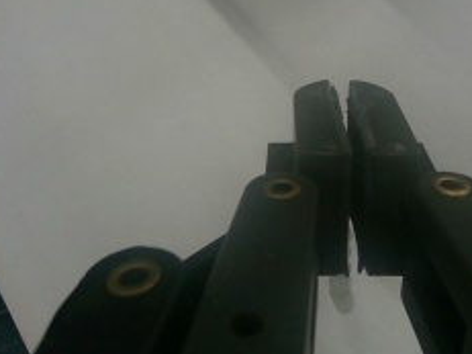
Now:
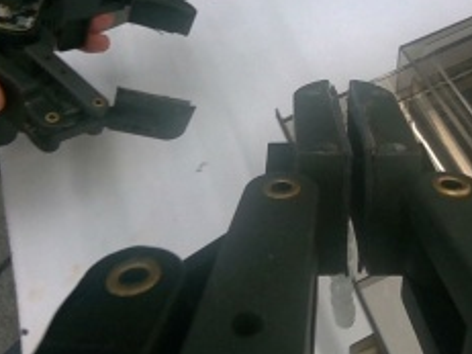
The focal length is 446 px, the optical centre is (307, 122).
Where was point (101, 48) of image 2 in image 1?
out of view
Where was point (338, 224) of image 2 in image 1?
on the gripper
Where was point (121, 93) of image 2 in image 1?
out of view
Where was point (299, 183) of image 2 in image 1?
on the gripper
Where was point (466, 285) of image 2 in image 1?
on the gripper
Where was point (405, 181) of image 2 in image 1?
on the gripper
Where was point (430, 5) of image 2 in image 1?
out of view
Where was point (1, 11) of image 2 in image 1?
out of view
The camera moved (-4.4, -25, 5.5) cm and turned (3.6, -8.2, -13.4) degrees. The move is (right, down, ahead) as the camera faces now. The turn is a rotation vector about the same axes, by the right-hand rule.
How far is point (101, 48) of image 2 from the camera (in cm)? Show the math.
Match in image 1: out of view, so can't triangulate
Depth by eye ~ 28.8 cm
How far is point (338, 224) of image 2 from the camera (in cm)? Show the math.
Match in image 1: it moves with the camera, so can't triangulate
Depth by eye ~ 8.4 cm
